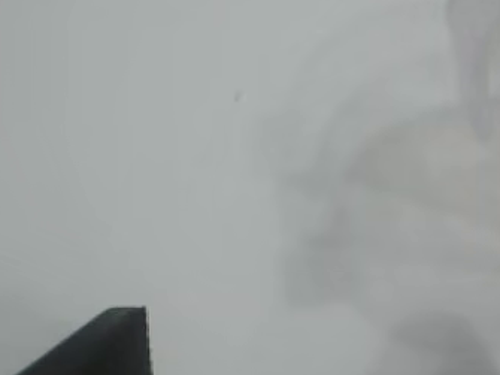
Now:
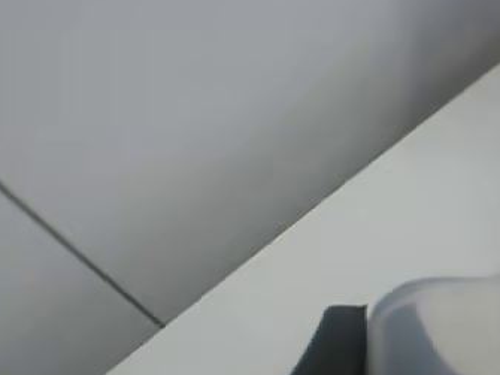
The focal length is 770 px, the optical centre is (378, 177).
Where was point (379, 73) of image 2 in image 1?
out of view
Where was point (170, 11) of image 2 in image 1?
out of view
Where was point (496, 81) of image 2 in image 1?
out of view
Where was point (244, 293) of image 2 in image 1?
out of view
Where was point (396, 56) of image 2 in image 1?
out of view
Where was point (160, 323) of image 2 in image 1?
out of view
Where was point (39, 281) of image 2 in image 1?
out of view
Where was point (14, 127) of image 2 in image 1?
out of view
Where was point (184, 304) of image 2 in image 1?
out of view
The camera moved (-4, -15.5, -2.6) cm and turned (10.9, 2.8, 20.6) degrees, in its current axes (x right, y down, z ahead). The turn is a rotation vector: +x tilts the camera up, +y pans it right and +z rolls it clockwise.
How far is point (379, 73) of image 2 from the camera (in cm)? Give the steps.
Same point in image 1: out of view, so can't triangulate
Depth ≈ 50.5 cm
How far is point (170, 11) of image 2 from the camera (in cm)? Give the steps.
Same point in image 1: out of view, so can't triangulate
Depth ≈ 40.6 cm
